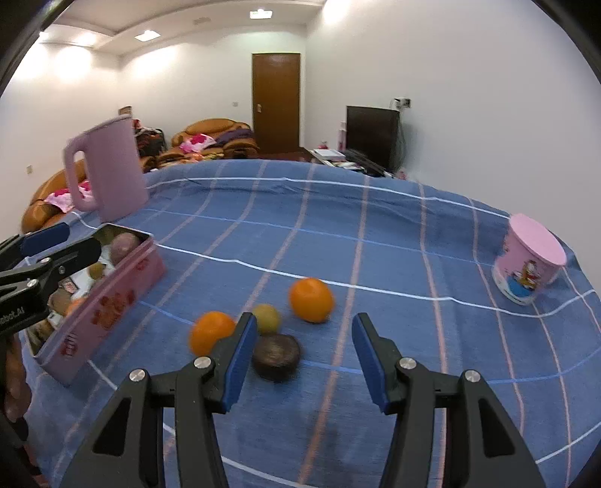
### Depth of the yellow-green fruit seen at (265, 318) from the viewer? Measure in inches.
It's about 6.8 inches away.

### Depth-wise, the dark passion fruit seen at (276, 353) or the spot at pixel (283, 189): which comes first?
The dark passion fruit seen at (276, 353) is the nearer one.

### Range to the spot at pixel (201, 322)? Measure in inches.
The spot at pixel (201, 322) sits about 6.2 inches away.

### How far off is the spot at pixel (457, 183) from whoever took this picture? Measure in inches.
39.1 inches, roughly.

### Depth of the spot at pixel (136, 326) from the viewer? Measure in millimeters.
Its depth is about 176 millimeters.

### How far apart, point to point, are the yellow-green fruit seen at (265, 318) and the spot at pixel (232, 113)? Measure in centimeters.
Estimated: 438.1 centimeters.

